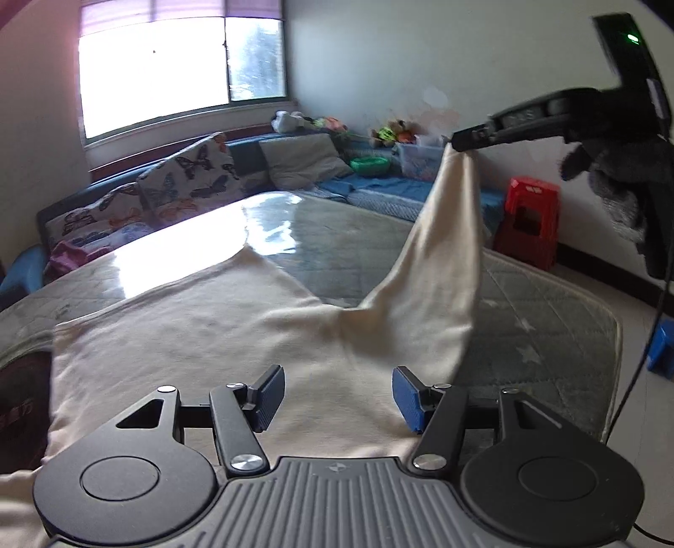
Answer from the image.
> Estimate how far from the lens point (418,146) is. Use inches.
71.7 inches
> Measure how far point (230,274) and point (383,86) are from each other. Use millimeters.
2366 millimeters
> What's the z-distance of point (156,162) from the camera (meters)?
1.584 meters
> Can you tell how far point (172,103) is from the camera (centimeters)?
204.0 centimeters
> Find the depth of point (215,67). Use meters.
2.133 meters
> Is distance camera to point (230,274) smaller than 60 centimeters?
yes
